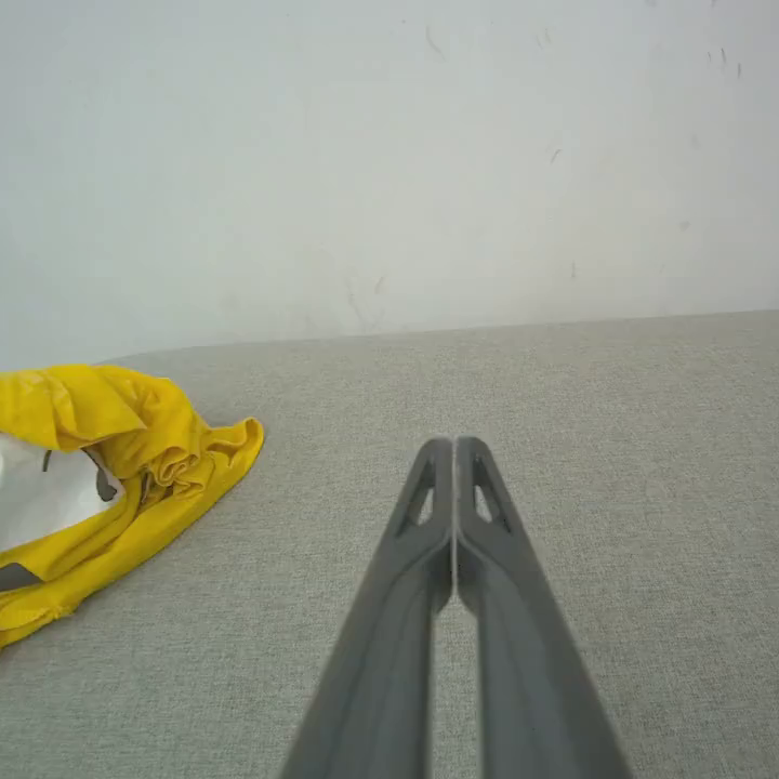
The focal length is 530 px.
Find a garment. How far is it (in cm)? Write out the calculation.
Location: (39, 504)
Endpoints: (69, 366), (69, 612)
Span in pixels = 612 - 366 = 246 px
Actual span: about 11.9 cm
Distance from the camera = focal length * actual span / span in pixels = 530 * 11.9 / 246 = 25.6 cm
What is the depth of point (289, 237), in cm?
58.0
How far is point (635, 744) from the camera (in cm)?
19.6
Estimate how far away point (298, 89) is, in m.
0.499
